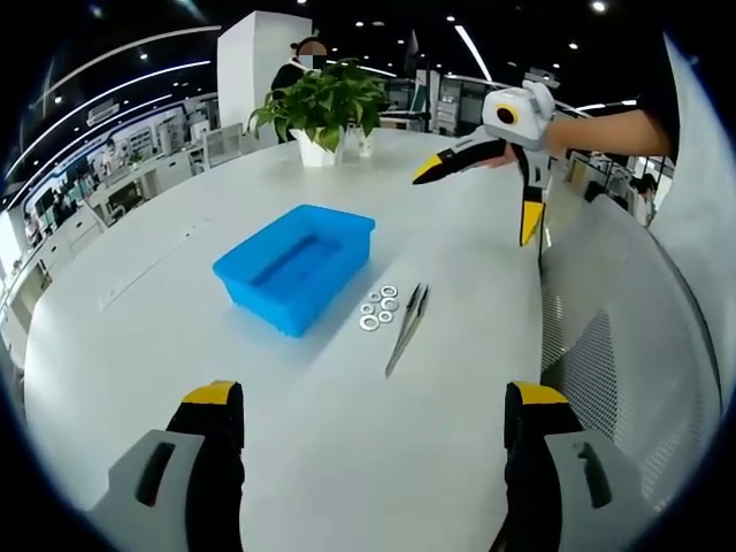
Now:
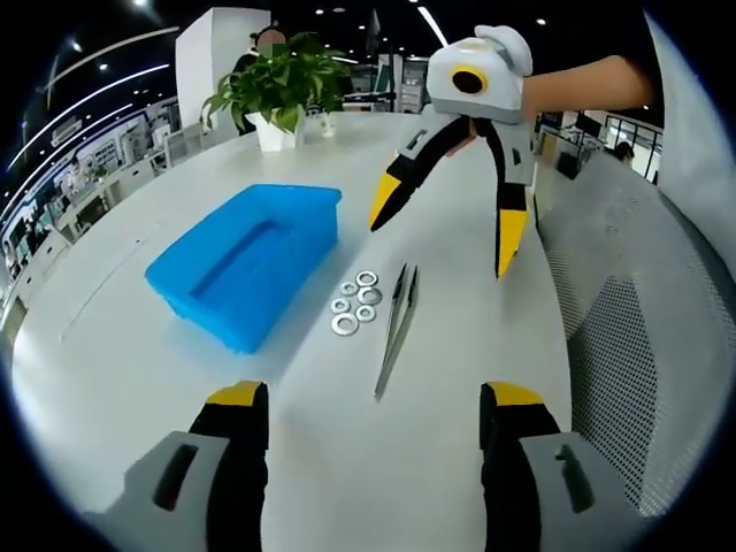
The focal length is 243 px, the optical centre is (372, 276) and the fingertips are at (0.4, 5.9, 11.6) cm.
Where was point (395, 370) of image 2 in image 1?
[400, 361]
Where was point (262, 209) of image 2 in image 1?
[309, 226]
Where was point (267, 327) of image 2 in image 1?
[312, 318]
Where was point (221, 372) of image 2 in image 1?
[273, 349]
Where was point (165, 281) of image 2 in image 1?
[230, 272]
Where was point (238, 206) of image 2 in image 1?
[290, 221]
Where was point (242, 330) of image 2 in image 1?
[293, 318]
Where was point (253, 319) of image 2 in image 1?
[302, 310]
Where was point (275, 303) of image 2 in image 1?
[319, 301]
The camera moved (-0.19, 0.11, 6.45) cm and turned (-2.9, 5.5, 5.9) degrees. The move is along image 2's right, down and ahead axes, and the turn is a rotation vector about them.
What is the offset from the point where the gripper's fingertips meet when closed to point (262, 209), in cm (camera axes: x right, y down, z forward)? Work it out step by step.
Match in image 1: (309, 226)
Lens distortion: too large to triangulate
Depth: about 26.0 cm
Right of the camera: about -13.0 cm
Down from the camera: about -7.9 cm
Offset = (right, down, depth) - fingertips = (-13.0, -7.9, 26.0) - (0.4, 5.9, 11.6) = (-13.4, -13.8, 14.4) cm
Between the fingers? no
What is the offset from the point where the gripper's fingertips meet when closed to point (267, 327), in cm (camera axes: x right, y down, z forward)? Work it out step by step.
Match in image 1: (312, 318)
Lens distortion: too large to triangulate
Depth: about 16.2 cm
Right of the camera: about -7.6 cm
Down from the camera: about 3.7 cm
Offset = (right, down, depth) - fingertips = (-7.6, 3.7, 16.2) - (0.4, 5.9, 11.6) = (-8.0, -2.2, 4.6) cm
Between the fingers? no
